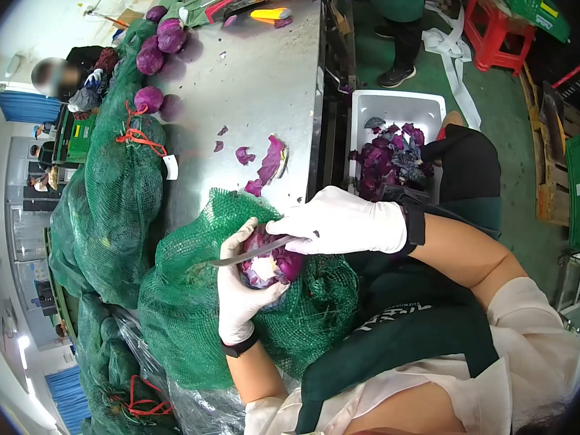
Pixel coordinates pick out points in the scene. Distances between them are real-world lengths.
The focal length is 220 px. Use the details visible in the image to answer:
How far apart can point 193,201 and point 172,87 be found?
41.6 centimetres

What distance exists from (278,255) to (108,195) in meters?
0.451

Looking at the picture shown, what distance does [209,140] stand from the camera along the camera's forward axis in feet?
1.575

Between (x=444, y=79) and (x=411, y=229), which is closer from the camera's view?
(x=411, y=229)

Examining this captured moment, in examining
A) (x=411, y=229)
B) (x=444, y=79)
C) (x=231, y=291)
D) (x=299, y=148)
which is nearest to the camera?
(x=411, y=229)

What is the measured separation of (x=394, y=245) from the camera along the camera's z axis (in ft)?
0.745

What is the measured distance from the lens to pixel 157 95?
0.530m

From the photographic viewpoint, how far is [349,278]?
406mm

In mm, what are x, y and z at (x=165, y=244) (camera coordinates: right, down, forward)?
(-225, 49, 355)

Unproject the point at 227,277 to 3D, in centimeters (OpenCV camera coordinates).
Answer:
(-8.6, 8.3, 29.2)

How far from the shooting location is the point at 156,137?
50.8 centimetres

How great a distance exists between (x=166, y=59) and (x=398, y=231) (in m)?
0.929

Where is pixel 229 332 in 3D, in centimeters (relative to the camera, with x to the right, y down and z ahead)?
(-9.1, 17.4, 29.7)

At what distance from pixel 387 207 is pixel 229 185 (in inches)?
13.00

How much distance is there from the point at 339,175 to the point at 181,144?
69.6cm

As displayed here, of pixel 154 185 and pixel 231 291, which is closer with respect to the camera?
pixel 231 291

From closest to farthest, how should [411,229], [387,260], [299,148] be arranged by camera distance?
1. [411,229]
2. [299,148]
3. [387,260]

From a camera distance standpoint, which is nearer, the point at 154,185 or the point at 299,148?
the point at 299,148

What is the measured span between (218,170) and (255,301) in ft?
1.005

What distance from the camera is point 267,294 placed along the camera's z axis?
0.939ft

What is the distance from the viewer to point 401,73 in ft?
2.991

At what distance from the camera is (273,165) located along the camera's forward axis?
0.408m

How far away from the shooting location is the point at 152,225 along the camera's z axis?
1.977 ft
